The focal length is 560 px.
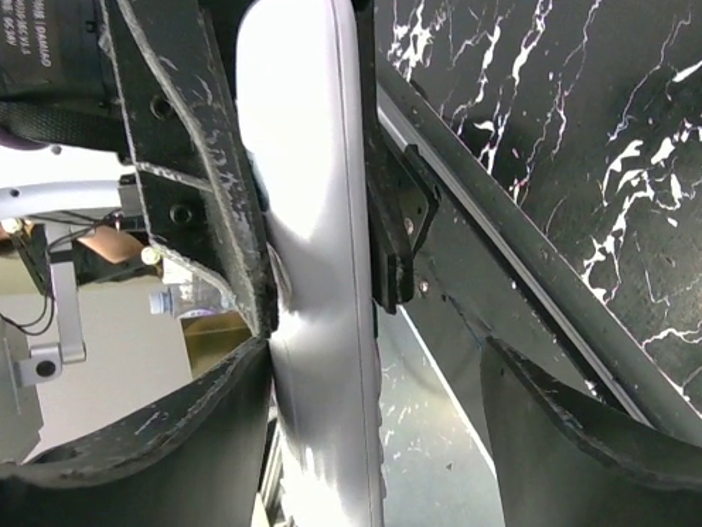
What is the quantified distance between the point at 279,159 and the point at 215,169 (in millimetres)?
15

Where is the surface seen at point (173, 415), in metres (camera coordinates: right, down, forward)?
(-0.029, 0.025, 0.092)

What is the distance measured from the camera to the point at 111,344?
2464 mm

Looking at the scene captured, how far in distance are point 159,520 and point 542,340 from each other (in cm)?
32.2

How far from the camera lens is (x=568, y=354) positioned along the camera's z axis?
0.34 metres

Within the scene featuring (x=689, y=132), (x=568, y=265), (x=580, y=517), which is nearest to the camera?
(x=580, y=517)

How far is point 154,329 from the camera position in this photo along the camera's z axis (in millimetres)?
2609

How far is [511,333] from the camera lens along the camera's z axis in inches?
15.10

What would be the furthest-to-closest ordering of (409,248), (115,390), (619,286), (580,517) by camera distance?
(115,390) → (619,286) → (409,248) → (580,517)

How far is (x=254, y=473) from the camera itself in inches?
4.73

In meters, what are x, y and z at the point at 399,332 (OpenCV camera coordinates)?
(0.047, 0.066, 0.527)

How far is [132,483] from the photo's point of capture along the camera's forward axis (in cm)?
6.4

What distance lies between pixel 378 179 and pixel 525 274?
0.28 metres

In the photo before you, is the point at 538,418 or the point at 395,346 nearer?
the point at 538,418

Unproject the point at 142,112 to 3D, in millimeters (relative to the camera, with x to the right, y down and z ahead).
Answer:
(-57, -41, 155)

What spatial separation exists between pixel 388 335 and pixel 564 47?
0.31m

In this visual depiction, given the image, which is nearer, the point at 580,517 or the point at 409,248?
the point at 580,517

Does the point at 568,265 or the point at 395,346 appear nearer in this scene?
the point at 568,265

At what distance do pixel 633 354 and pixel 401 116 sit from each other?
295 millimetres

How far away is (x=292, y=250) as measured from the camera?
109mm

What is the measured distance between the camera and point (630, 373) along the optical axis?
0.30m

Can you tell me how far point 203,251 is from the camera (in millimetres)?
152

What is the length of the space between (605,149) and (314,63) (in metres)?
0.25
